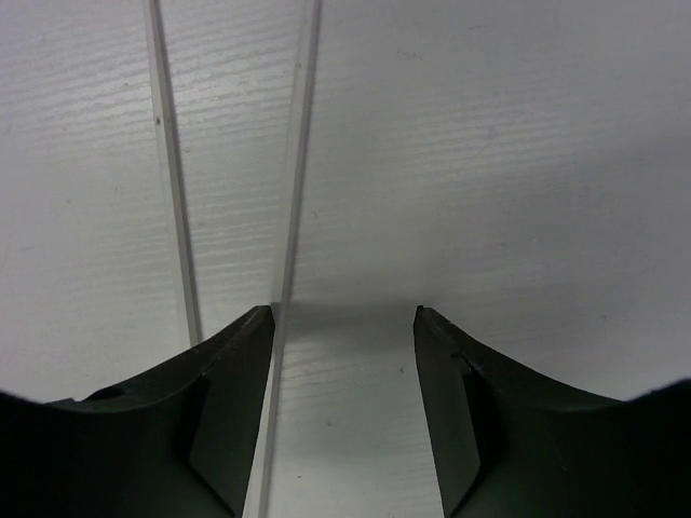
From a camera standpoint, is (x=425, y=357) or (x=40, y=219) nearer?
(x=425, y=357)

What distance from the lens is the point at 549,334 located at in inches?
6.05

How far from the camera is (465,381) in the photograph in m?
0.085

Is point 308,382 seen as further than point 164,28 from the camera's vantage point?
Yes

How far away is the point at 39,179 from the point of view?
14.9 cm

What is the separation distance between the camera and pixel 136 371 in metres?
0.165

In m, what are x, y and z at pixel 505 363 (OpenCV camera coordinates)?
(0.035, 0.023, 0.091)

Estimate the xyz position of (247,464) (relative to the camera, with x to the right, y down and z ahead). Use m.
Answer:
(-0.026, 0.057, 0.116)

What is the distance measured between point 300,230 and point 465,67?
76mm

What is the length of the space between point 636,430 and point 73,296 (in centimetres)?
17.5

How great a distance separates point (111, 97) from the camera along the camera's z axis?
0.464 feet

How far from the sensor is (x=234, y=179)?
0.479 feet

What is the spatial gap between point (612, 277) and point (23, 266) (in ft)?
0.702

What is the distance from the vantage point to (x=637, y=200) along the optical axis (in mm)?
142

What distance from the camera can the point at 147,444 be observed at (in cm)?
5.9

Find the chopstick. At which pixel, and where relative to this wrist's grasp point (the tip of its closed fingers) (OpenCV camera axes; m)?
[298,161], offset (-0.015, -0.053, -0.005)

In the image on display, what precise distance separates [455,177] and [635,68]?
0.064 metres
